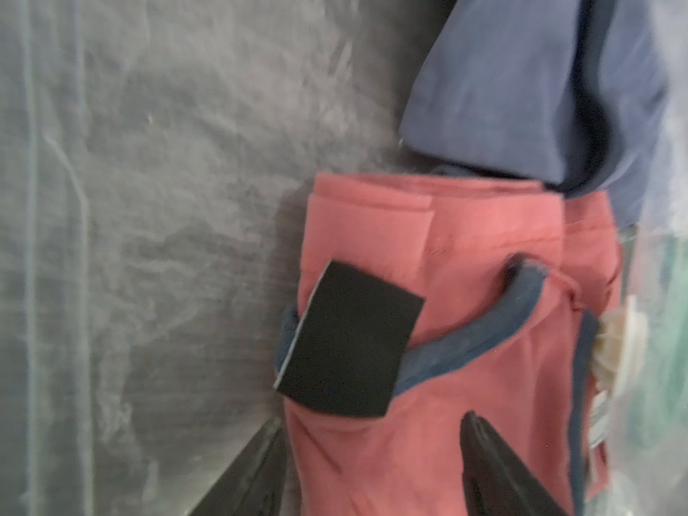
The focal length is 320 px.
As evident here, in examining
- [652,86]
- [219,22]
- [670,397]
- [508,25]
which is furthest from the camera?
[670,397]

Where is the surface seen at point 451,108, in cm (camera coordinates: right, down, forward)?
(4.4, -5.6, 12.7)

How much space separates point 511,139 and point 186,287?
5.38 inches

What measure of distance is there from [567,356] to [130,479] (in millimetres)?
181

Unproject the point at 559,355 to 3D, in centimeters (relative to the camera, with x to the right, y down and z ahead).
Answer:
(10.6, 4.4, 14.9)

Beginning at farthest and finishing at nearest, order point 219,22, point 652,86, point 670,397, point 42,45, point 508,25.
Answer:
1. point 670,397
2. point 652,86
3. point 508,25
4. point 219,22
5. point 42,45

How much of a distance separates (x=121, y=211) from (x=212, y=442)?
70mm

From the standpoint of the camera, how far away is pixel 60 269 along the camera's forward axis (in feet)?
0.28

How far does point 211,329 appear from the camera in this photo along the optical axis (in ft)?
0.34

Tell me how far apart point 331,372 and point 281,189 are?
0.199 ft

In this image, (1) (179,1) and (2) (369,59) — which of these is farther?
(2) (369,59)

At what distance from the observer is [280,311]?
0.372ft

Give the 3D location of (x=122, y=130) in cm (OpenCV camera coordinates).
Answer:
(-6.1, -3.3, 9.3)

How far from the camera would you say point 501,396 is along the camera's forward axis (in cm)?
13.0

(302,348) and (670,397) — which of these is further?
(670,397)

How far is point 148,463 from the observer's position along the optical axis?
0.09m

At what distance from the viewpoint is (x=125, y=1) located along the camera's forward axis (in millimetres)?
93

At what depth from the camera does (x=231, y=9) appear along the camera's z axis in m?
0.11

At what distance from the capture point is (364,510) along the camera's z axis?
99 millimetres

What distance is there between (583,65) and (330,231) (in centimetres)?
15.4

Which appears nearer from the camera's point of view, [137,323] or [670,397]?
[137,323]

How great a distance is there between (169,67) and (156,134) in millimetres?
19

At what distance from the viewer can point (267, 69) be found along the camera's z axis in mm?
113
